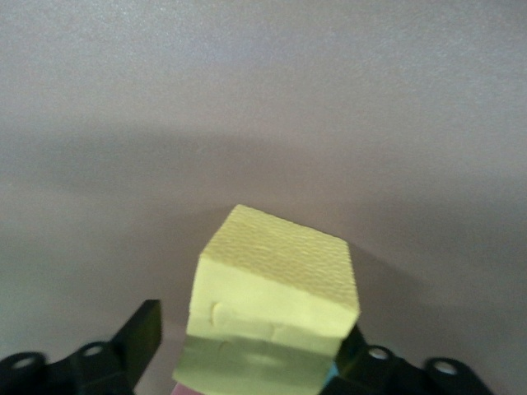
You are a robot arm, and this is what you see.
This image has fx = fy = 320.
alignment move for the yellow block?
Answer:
right by 0.014 meters / up by 0.031 meters
